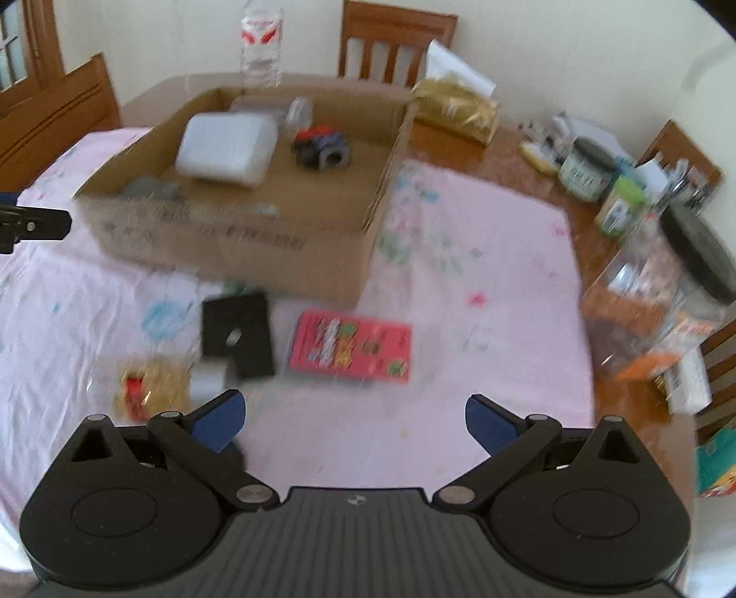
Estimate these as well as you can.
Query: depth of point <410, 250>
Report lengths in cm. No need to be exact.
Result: It's about 29 cm away.
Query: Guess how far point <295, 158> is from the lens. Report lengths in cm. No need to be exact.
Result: It's about 34 cm away.
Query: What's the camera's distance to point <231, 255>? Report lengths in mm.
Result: Maybe 220 mm.
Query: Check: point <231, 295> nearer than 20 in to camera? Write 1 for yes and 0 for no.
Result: 1
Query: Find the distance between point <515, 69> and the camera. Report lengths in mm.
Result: Roughly 885 mm from the viewpoint.
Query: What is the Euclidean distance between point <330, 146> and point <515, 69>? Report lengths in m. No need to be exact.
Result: Estimated: 1.09 m.
